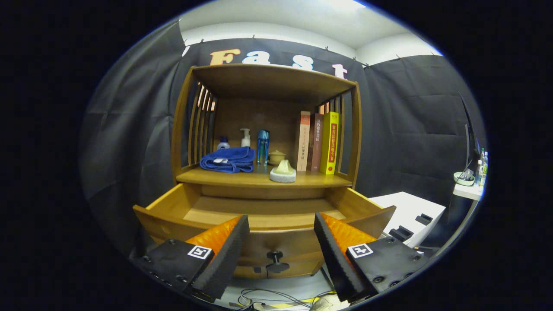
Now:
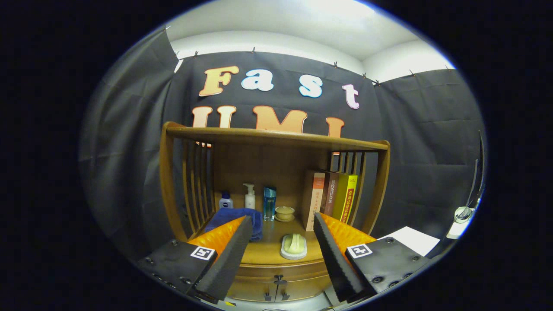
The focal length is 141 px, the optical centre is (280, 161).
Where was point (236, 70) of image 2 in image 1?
[237, 51]
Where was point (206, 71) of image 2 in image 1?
[212, 53]
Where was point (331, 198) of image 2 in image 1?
[318, 136]
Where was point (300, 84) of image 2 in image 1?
[294, 62]
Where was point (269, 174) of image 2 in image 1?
[263, 122]
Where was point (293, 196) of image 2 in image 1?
[285, 143]
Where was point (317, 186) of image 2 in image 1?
[304, 122]
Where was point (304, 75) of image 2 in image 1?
[297, 55]
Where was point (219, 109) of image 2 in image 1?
hidden
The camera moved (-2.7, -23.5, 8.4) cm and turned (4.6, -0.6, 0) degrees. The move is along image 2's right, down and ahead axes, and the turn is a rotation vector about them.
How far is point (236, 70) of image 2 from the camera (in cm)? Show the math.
In image 1: (237, 51)
Lens distortion: too large to triangulate
Depth ≈ 84.8 cm
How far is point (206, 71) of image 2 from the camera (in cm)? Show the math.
In image 1: (212, 53)
Lens distortion: too large to triangulate
Depth ≈ 79.9 cm
